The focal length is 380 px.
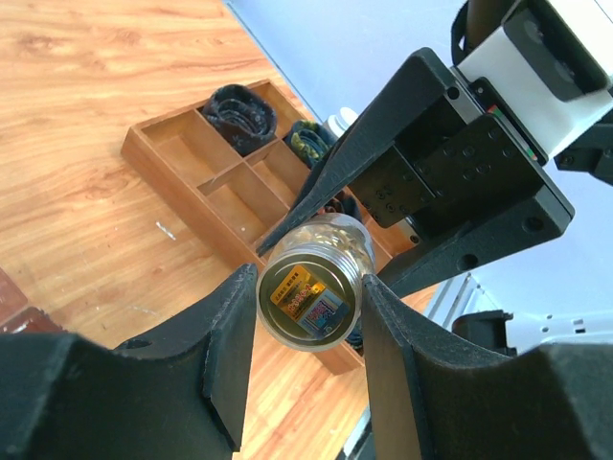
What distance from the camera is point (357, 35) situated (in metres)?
0.677

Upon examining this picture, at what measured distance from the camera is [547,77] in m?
0.149

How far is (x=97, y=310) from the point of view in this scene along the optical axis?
0.318 metres

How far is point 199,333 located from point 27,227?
1.061ft

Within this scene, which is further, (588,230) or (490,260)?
(588,230)

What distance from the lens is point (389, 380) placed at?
9.3 centimetres

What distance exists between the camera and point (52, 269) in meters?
0.313

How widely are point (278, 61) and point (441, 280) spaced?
2.378ft

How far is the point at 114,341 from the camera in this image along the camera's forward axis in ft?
1.033

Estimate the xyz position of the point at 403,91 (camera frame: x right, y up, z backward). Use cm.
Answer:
(3.9, 6.1, -16.1)

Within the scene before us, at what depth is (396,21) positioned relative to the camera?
0.635 m

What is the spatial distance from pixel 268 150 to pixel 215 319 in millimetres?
439

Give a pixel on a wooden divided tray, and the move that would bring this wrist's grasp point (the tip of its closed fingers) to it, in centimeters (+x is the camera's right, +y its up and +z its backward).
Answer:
[187,153], offset (-15.3, 11.6, -30.8)

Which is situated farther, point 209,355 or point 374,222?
point 374,222

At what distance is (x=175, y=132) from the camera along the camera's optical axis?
0.450m

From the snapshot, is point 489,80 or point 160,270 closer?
point 489,80

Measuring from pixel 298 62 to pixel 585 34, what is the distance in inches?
28.09

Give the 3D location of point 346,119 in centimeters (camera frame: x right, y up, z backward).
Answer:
(5.1, 17.3, -56.7)
